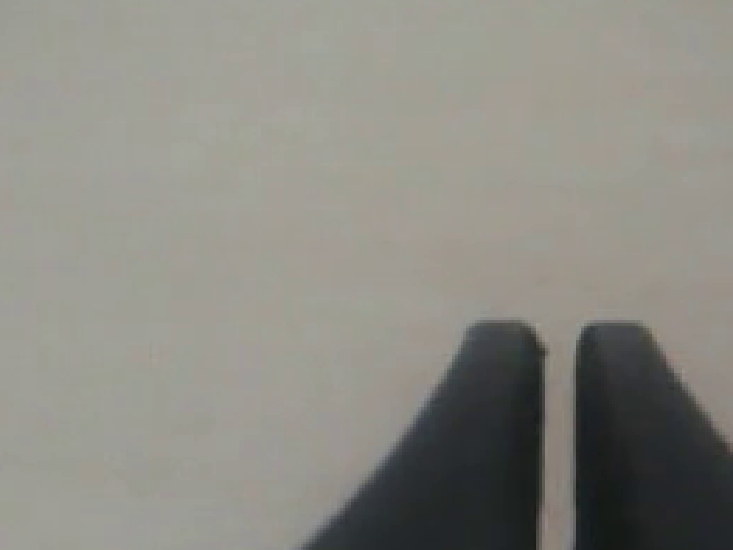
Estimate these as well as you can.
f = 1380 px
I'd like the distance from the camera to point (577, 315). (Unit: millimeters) 410 mm.
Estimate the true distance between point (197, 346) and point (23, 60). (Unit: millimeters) 205 mm.
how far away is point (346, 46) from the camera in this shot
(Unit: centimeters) 55.6 cm.
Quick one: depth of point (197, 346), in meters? 0.420 m.
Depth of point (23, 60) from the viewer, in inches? 22.5 in.
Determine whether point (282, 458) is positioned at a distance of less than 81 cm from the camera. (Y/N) Y.
